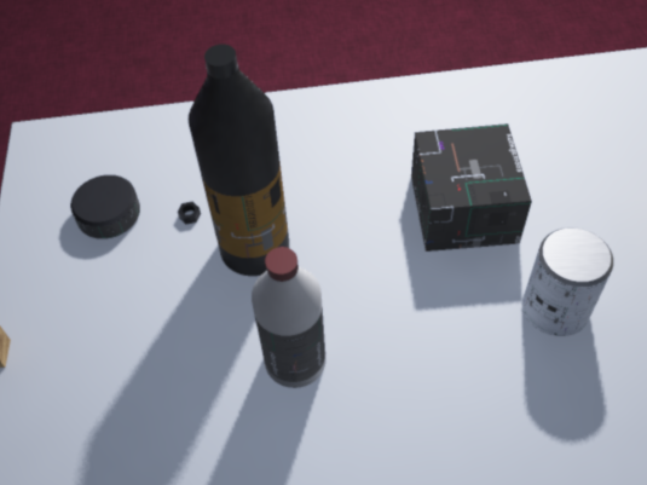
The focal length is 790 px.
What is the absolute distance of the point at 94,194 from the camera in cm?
99.4

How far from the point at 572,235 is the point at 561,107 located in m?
0.320

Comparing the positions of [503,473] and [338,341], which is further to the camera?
[338,341]

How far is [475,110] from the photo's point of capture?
3.614 feet

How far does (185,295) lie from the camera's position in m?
0.943

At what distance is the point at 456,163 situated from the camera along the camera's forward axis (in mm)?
938

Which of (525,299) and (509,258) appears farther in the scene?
(509,258)

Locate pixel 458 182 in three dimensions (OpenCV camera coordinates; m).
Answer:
(0.156, -0.070, 0.922)

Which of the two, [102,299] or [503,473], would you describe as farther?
[102,299]

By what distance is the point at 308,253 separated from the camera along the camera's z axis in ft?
3.191

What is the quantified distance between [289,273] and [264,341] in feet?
0.379

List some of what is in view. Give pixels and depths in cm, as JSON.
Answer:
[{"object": "nut", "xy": [189, 208], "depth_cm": 101.3}, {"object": "can", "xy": [105, 206], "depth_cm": 98.2}]

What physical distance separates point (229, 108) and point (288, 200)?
286 millimetres

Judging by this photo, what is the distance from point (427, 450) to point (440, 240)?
0.253 meters

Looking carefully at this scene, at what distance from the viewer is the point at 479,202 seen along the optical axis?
2.964ft

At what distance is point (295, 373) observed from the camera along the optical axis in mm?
839

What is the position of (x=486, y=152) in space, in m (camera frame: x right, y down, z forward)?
(0.192, -0.106, 0.946)

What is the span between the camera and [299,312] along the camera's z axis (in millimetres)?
753
